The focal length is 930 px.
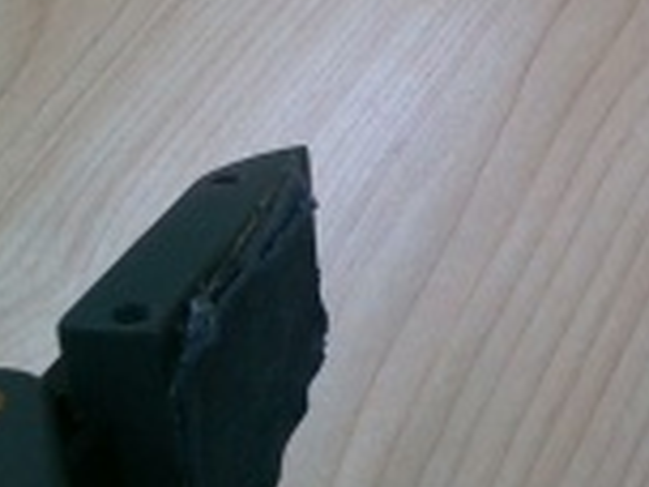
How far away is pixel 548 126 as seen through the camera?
8.26 inches

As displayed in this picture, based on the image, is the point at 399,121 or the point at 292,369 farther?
the point at 399,121

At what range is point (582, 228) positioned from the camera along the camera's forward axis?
200 millimetres

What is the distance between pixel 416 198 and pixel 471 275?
0.021 meters

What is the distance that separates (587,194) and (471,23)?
0.051 metres

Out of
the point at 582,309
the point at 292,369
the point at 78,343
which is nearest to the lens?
the point at 78,343

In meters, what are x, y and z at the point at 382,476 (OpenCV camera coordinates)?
(0.012, 0.044, 0.179)

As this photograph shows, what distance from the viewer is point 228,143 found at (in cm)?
20.4

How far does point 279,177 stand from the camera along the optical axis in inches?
3.81

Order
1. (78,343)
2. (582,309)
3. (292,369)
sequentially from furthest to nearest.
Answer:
(582,309) → (292,369) → (78,343)

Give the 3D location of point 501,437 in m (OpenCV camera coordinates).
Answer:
(0.035, 0.038, 0.182)

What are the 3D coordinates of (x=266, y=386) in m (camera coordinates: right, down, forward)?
(-0.005, 0.013, 0.089)

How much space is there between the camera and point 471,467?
0.180 m

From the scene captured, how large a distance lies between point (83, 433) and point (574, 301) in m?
0.137

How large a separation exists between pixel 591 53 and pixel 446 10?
0.121 feet

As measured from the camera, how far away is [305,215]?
0.317 feet

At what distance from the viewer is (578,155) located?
207mm

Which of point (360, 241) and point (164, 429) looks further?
point (360, 241)

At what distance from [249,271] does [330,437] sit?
0.103 meters

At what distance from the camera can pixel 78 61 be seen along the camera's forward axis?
20.9 cm

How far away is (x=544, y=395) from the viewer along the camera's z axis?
18.6 cm

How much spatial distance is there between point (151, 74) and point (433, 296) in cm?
7.7
